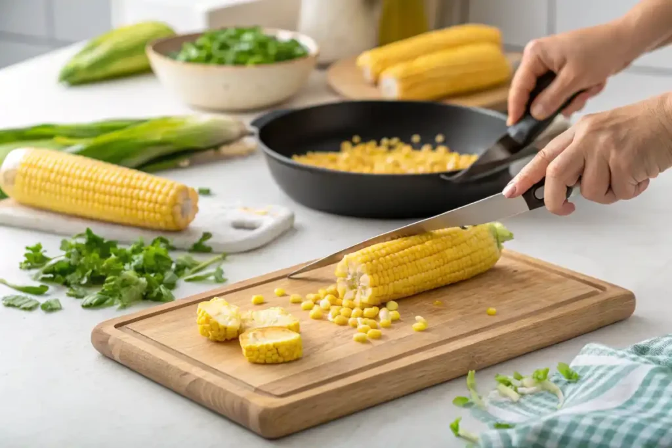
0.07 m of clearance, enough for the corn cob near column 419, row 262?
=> yes
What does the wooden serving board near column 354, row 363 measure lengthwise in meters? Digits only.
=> 0.41
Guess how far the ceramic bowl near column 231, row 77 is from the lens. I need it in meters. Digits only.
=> 1.72
